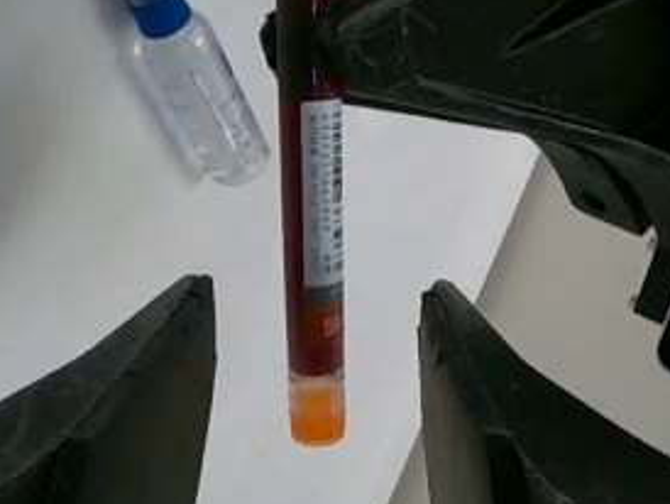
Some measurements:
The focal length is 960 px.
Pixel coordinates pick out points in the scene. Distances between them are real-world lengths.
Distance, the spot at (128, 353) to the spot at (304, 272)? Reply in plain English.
The real-world distance between the spot at (128, 353) and the spot at (304, 272) is approximately 0.045 m.
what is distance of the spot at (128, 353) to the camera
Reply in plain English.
The spot at (128, 353) lies at roughly 0.111 m from the camera.
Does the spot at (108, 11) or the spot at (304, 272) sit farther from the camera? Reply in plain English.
Comparing how far the spot at (108, 11) and the spot at (304, 272) are from the camera, the farther is the spot at (108, 11).
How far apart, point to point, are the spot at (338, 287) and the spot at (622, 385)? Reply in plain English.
Going straight from the spot at (338, 287) to the spot at (622, 385) covers 0.640 m.
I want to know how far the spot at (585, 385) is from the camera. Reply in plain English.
In this image, the depth of the spot at (585, 385) is roughly 0.759 m.
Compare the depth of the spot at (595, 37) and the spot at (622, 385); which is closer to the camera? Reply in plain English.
Of the spot at (595, 37) and the spot at (622, 385), the camera is closer to the spot at (595, 37).
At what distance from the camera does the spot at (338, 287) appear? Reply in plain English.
The camera is separated from the spot at (338, 287) by 0.154 m.
